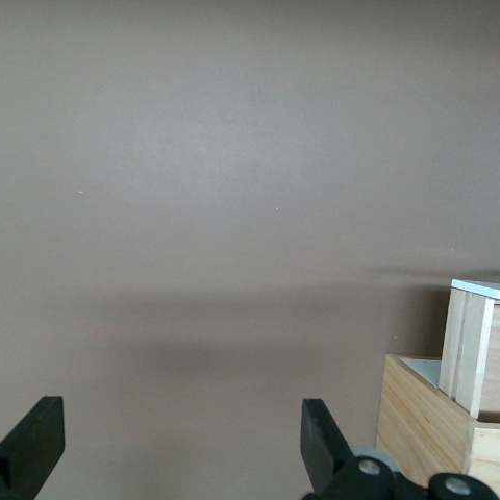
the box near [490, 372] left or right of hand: Right
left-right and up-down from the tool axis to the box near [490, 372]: Right 32.5 cm, down 9.5 cm
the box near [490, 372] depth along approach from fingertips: 27.8 cm
